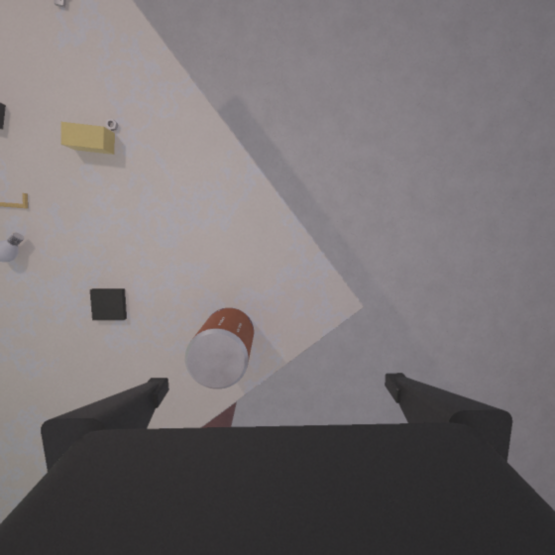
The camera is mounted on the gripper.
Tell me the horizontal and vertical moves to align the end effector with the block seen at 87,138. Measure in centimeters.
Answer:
24.1 cm left, then 18.2 cm up
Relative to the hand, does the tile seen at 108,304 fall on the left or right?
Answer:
Left
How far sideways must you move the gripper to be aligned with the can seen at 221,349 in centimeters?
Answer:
6.2 cm left
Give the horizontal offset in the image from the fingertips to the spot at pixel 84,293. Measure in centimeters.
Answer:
28.1 cm left
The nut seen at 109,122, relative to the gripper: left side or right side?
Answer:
Left
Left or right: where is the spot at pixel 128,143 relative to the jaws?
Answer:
Left
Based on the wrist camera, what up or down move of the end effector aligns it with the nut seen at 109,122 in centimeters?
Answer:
20.8 cm up
